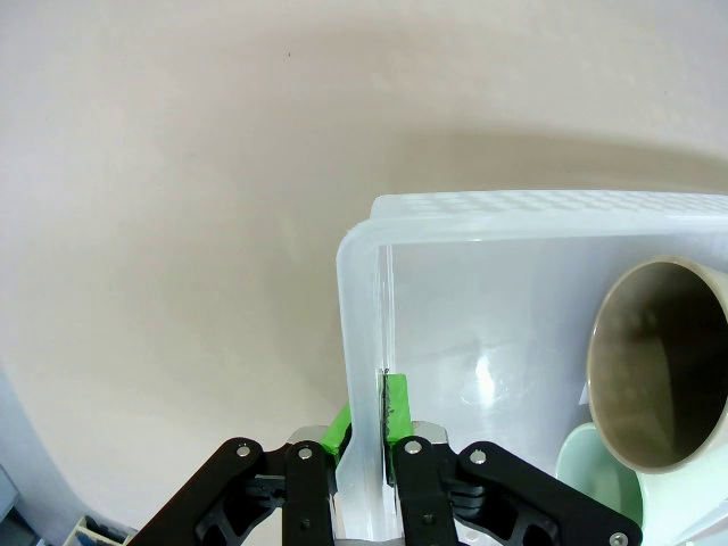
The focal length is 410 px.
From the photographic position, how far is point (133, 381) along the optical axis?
260mm

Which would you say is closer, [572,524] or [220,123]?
[572,524]

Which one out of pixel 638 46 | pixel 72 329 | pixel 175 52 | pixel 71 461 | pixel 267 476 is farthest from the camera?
pixel 71 461

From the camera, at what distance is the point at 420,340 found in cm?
20.1

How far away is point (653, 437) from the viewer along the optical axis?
0.473 feet

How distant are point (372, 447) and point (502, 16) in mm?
176

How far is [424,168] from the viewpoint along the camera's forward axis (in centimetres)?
18.0

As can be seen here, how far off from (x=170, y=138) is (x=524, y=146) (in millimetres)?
173

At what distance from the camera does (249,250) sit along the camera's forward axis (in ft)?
0.681

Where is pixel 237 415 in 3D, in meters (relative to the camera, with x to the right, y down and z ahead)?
(-0.084, 0.091, 0.257)

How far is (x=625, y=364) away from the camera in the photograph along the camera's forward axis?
17.2cm

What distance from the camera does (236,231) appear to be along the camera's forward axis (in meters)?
0.204

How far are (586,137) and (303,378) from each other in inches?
7.83

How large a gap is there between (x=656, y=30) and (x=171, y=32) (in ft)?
0.780

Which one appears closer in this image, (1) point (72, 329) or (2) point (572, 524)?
(2) point (572, 524)

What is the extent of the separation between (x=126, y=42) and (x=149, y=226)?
0.105 meters

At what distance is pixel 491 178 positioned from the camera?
0.177 meters

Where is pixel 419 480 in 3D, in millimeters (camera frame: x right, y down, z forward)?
(13, 47, 88)

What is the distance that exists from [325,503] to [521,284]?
0.438ft

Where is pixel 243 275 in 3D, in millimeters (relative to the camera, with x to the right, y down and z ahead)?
(-64, -2, 214)

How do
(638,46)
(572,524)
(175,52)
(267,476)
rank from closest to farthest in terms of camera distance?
(572,524)
(267,476)
(638,46)
(175,52)

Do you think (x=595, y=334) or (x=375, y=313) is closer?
(x=375, y=313)

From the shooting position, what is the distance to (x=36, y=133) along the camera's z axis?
0.193 m
